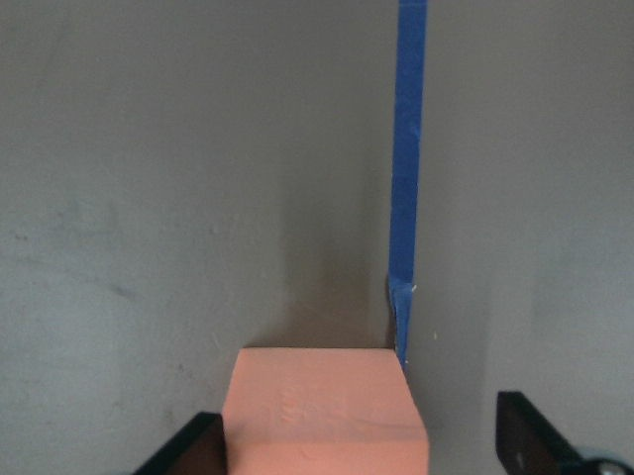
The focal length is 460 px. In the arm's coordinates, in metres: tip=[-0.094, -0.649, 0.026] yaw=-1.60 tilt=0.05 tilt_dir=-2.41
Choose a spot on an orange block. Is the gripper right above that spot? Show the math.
Orange block: pixel (327, 410)
Spot straight below the gripper: (353, 404)
Error right in the image ≈ -0.009 m
Error up in the image ≈ 0.010 m
Image right, in the arm's axes = (cos(yaw), sin(yaw)) = (cos(-1.60), sin(-1.60)) = (-0.029, -1.000)
Image up, in the arm's axes = (-sin(yaw), cos(yaw)) = (1.000, -0.029)
Move = error right · image right + error up · image up = -0.009 · (-0.029, -1.000) + 0.010 · (1.000, -0.029) = (0.010, 0.009) m
Target = tip + move = (-0.094, -0.649) + (0.010, 0.009) = (-0.084, -0.640) m
Distance to move = √(0.010² + 0.009²) = 0.013 m
Lined up (within 0.02 m)? 0.013 < 0.02, so yes
